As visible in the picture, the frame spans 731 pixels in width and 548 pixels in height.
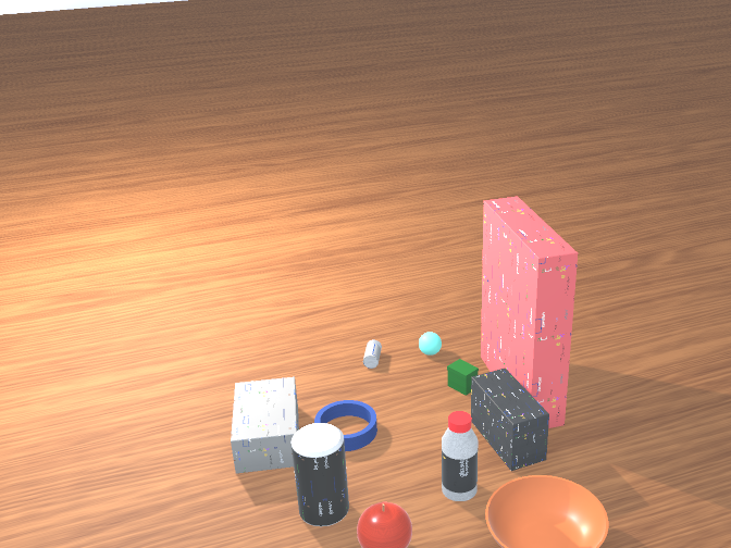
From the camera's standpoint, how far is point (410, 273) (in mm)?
1669

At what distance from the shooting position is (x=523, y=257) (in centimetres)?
111.2

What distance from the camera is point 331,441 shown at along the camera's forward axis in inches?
39.79

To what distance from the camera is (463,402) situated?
1.267 m

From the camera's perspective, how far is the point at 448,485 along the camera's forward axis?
3.510 feet

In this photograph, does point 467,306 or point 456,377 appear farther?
point 467,306

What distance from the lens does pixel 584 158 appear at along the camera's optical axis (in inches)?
88.21

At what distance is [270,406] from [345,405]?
4.76 inches

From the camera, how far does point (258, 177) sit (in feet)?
7.266

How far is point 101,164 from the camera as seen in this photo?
2.366 metres

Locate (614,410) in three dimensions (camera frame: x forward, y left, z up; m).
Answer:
(1.228, -0.383, -0.211)

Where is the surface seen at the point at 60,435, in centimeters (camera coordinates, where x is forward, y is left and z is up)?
(125.4, 46.1, -24.4)

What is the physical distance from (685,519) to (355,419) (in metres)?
0.493

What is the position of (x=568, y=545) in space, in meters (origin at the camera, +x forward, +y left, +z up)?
(0.990, -0.251, -0.336)

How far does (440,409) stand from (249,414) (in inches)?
11.55

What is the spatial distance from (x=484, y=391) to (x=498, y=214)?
262 mm

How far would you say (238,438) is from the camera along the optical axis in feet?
3.702

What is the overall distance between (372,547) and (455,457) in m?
0.159

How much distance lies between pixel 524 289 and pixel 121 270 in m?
0.968
